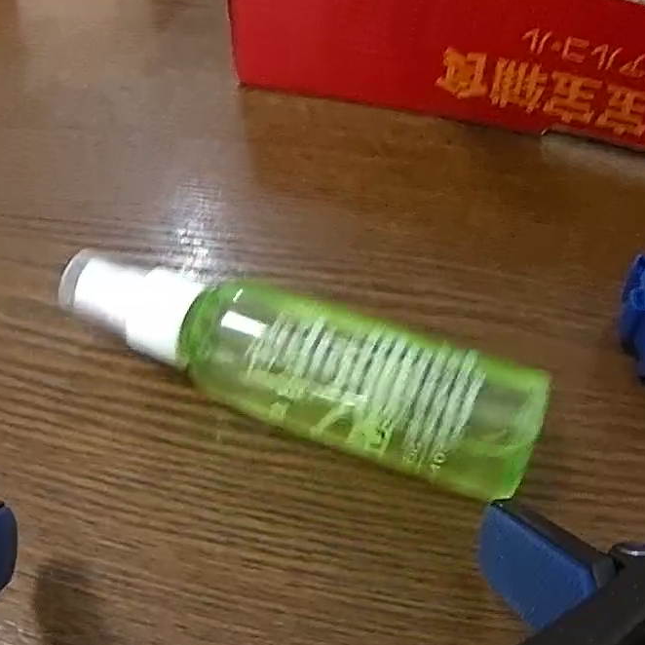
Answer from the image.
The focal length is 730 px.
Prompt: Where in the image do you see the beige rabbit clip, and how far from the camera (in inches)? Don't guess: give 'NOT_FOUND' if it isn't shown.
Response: NOT_FOUND

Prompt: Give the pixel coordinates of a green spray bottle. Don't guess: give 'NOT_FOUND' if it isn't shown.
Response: 332,385

